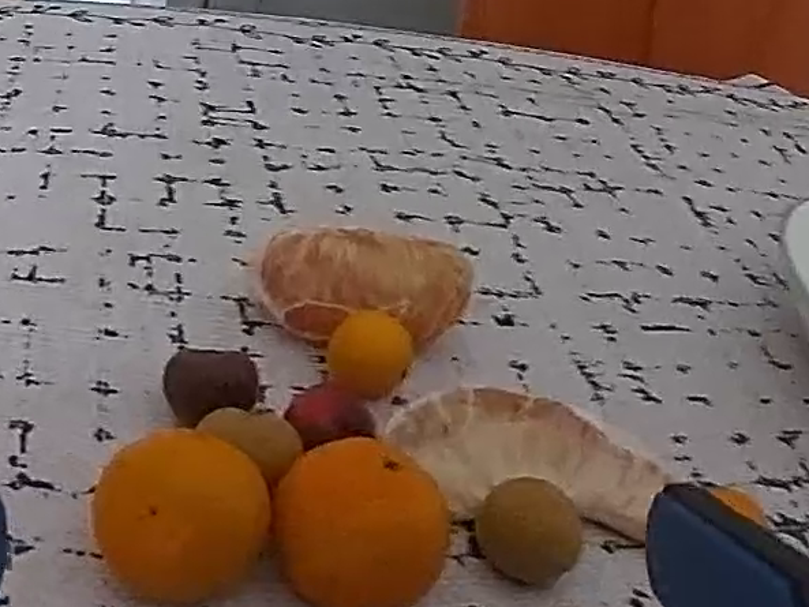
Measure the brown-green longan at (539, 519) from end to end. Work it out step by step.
Actual size ~ 2.6 cm
Edge pixels: (491, 568), (567, 492)
Size in the image = sqrt((567 - 491)**2 + (568 - 492)**2) = 107 px
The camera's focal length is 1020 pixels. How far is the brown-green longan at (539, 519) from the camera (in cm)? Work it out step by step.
Distance = focal length * actual size / size in the image = 1020 * 2.6 / 107 = 24.8 cm
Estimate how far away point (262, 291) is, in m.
0.310
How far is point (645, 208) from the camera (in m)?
0.438
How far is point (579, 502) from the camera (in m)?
0.260
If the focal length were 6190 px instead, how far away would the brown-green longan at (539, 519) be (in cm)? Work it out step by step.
Distance = focal length * actual size / size in the image = 6190 * 2.6 / 107 = 150.4 cm
